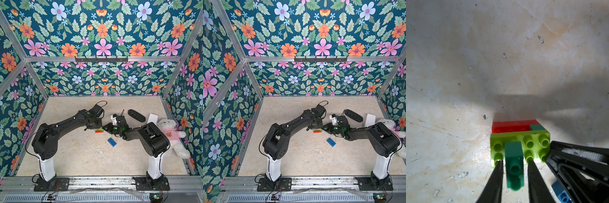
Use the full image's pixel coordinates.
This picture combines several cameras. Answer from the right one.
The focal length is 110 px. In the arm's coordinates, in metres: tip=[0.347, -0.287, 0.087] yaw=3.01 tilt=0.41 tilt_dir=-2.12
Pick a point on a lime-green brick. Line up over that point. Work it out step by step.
Lime-green brick: at (535, 142)
Spot straight below the gripper: (517, 166)
Offset right in the picture ≈ 0.023 m
Offset up in the picture ≈ 0.008 m
Picture right, in the arm's axes = (cos(yaw), sin(yaw)) = (cos(3.01), sin(3.01)) = (-0.991, 0.131)
Picture up, in the arm's axes = (-sin(yaw), cos(yaw)) = (-0.131, -0.991)
Move = offset right * picture right + offset up * picture up = 0.023 * (-0.991, 0.131) + 0.008 * (-0.131, -0.991) = (-0.024, -0.005) m
Target = tip + move = (0.347, -0.287) + (-0.024, -0.005) = (0.323, -0.292) m
Distance to move = sqrt((-0.024)^2 + (-0.005)^2) = 0.025 m
Lined up before the move (within 0.02 m)? 0.025 >= 0.02, so no
